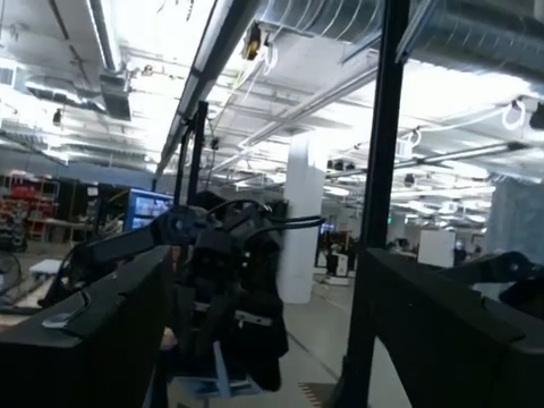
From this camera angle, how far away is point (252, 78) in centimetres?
389.1

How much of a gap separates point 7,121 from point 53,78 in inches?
51.69

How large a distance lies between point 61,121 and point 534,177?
6.346 metres

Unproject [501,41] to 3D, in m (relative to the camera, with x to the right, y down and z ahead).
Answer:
(1.330, -0.950, 2.264)

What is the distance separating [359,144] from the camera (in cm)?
544.8

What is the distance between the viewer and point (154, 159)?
537.7 cm

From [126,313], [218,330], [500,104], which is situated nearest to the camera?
[126,313]

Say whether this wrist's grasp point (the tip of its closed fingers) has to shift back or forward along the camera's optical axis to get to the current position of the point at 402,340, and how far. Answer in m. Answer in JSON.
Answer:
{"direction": "back", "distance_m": 0.021}

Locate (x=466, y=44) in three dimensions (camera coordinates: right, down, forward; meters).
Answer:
(1.120, -0.925, 2.235)

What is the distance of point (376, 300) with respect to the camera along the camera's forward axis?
0.099 meters

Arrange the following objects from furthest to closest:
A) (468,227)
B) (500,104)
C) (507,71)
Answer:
(468,227), (500,104), (507,71)

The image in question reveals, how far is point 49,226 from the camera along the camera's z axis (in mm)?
4866

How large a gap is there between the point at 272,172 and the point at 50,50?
125.87 inches

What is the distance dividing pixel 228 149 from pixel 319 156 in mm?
1335

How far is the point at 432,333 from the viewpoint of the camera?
0.078 metres

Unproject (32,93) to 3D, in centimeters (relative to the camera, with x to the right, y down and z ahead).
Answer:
(-290.5, -134.4, 417.8)

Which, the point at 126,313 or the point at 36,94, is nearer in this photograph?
the point at 126,313

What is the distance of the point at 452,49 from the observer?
226.5cm

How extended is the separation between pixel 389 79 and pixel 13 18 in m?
4.028

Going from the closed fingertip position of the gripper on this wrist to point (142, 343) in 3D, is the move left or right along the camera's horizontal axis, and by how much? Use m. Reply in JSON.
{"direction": "left", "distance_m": 0.028}

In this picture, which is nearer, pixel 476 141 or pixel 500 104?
pixel 500 104

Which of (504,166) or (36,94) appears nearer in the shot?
(36,94)

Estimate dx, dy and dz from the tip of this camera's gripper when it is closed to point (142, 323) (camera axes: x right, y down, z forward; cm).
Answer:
(-2.8, 0.6, -3.3)

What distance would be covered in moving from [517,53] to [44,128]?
5.434 meters

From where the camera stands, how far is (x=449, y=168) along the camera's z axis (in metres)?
5.584

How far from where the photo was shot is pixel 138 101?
173.78 inches

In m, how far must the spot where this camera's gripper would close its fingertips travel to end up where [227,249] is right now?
0.359
